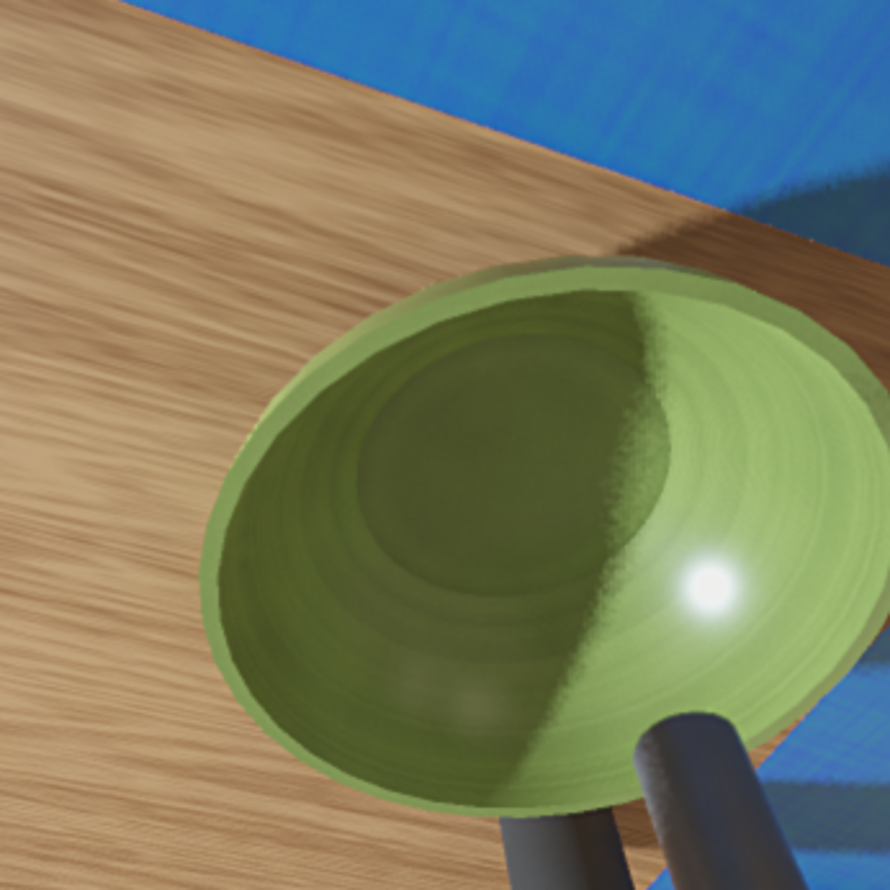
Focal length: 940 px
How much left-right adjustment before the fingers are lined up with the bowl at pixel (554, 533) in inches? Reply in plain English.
1.8 inches to the right.

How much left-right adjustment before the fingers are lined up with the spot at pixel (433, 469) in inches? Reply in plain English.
0.8 inches to the right.

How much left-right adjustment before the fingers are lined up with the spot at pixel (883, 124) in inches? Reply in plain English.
3.4 inches to the right.

